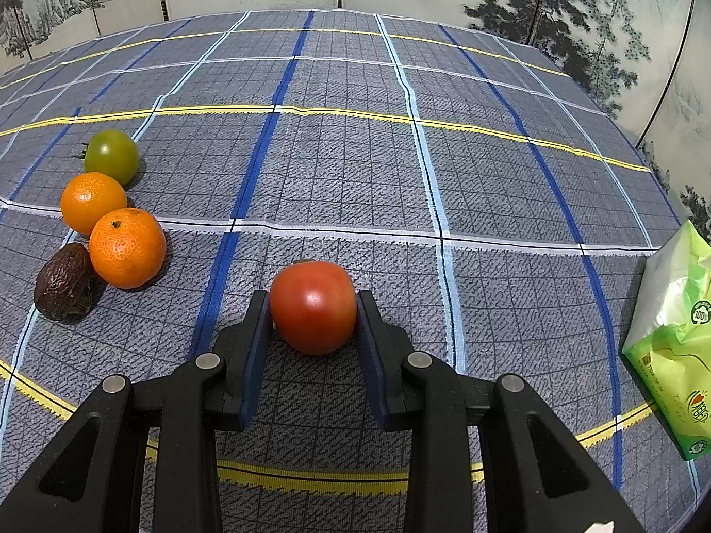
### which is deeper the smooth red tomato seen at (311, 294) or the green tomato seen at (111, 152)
green tomato

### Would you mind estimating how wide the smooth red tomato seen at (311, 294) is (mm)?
30

